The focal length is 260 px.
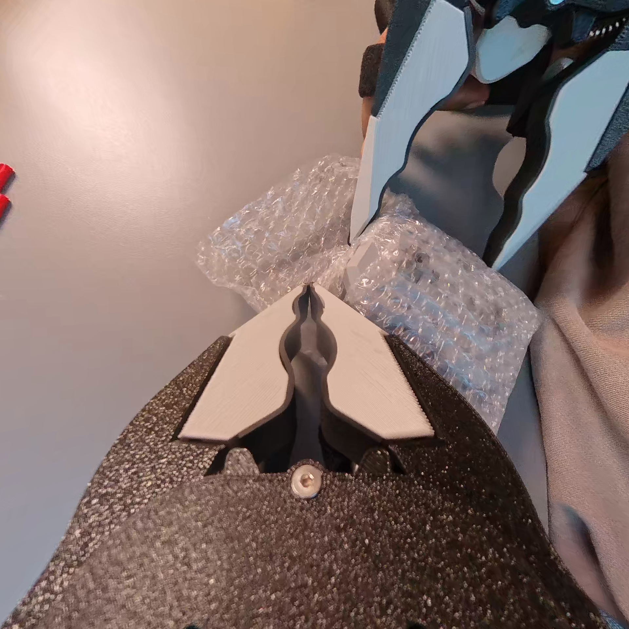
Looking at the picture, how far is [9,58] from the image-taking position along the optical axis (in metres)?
0.152

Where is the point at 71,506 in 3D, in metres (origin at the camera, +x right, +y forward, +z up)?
(-0.107, 0.116, -0.084)

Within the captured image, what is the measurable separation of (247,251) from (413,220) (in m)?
0.093

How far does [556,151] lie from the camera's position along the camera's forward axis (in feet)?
0.383

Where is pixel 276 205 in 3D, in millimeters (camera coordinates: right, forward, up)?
(-23, 162, 67)

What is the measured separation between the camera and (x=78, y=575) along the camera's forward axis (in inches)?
1.65

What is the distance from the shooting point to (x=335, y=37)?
209 mm

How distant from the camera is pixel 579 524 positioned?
15.7cm

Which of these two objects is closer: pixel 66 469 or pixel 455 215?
pixel 66 469

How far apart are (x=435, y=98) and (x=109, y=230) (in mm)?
173

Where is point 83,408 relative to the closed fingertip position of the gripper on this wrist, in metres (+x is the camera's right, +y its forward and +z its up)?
(-0.109, -0.028, -0.058)

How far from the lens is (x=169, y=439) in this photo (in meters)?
0.063

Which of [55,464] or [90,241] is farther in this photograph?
[90,241]

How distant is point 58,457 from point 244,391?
4.43 inches

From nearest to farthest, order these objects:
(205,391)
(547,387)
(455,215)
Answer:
(205,391)
(547,387)
(455,215)

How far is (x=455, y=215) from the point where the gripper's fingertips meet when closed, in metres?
0.128

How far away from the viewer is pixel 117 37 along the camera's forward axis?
0.169m

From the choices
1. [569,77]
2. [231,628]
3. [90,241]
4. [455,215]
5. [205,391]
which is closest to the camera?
[231,628]

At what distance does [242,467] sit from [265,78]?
24.0 cm

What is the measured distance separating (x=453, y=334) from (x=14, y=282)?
0.215 metres

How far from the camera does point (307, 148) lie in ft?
0.597

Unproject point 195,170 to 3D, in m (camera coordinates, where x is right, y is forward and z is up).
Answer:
(-0.073, 0.162, 0.088)

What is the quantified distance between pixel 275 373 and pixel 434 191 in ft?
0.620

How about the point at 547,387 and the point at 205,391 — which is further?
the point at 547,387

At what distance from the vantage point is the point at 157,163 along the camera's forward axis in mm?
157

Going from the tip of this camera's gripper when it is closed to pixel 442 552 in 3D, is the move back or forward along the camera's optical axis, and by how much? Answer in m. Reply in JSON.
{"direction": "back", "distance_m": 0.109}

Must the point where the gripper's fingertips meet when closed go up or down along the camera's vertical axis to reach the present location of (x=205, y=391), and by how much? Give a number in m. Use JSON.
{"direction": "down", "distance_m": 0.037}
